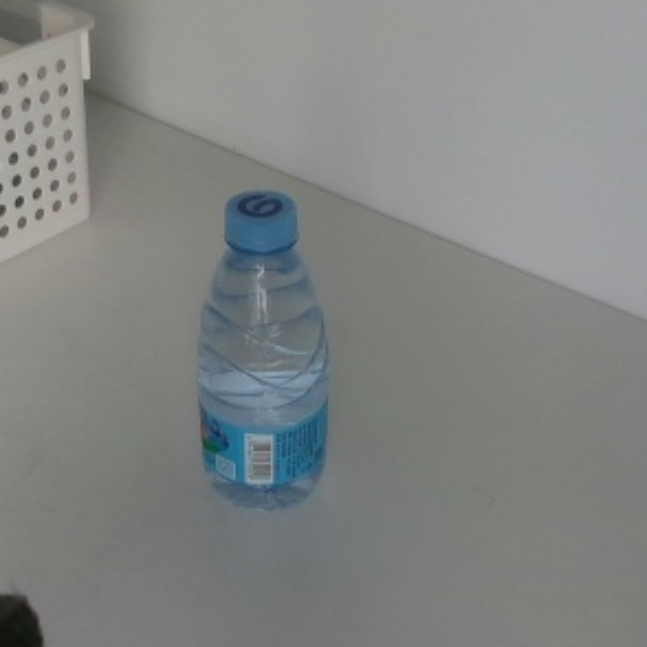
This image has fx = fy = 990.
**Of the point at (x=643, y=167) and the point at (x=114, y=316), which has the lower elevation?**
The point at (x=114, y=316).

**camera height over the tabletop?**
37.2 cm.

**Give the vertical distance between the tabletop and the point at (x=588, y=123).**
11.5 cm.

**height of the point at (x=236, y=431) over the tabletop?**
5.7 cm.

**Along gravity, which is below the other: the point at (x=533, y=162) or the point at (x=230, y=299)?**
The point at (x=533, y=162).

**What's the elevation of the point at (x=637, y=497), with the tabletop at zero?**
0.0 cm.

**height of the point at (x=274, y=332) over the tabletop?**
11.0 cm.

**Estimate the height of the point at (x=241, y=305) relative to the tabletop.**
12.2 cm.

